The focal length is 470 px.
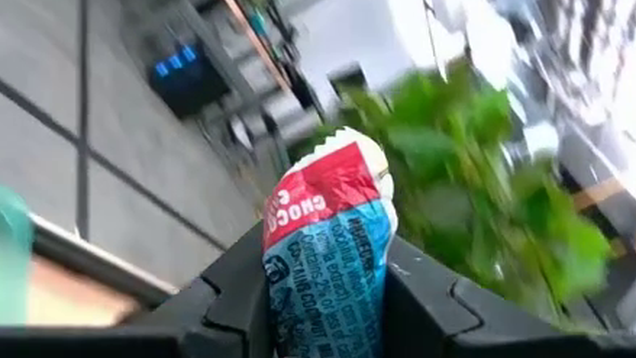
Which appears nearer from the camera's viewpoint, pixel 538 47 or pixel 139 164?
pixel 139 164

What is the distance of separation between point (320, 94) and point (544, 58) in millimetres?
2019

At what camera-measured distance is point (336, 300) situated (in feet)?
0.26

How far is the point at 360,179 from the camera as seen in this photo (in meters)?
0.08

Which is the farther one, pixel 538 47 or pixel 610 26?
pixel 538 47

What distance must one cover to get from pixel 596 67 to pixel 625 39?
0.39m

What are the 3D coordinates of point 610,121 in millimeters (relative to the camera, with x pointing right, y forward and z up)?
(2275, 3851, 458)

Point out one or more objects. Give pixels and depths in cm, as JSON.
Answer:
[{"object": "blue bar", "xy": [319, 315], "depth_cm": 7.9}]

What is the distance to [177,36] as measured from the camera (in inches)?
175.13

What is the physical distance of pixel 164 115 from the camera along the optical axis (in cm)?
361.7

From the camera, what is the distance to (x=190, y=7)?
14.540ft

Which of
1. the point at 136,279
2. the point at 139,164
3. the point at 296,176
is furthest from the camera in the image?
the point at 139,164

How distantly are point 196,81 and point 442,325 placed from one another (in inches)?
158.49

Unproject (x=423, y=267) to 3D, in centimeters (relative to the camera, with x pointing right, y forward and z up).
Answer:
(1.7, 8.1, -1.5)

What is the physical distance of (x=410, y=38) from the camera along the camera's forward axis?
468.4 cm

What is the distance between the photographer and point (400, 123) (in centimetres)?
30.9

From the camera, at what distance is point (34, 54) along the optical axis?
2.37 metres

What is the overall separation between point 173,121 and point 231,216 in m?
0.93
